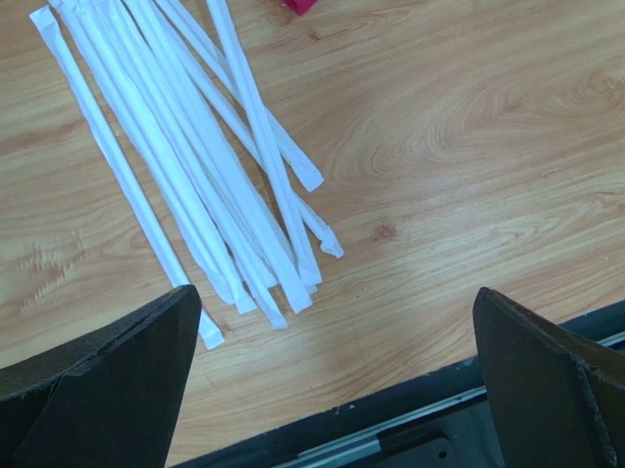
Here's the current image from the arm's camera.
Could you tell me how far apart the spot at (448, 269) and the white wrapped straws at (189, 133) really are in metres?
about 0.205 m

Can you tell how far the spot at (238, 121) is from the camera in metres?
about 0.325 m

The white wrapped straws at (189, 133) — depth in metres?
about 0.321 m

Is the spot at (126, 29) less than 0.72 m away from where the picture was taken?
yes

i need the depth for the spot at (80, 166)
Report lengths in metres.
about 0.327 m

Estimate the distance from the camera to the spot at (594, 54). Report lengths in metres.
about 0.343 m

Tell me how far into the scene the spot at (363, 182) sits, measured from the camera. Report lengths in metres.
about 0.344 m

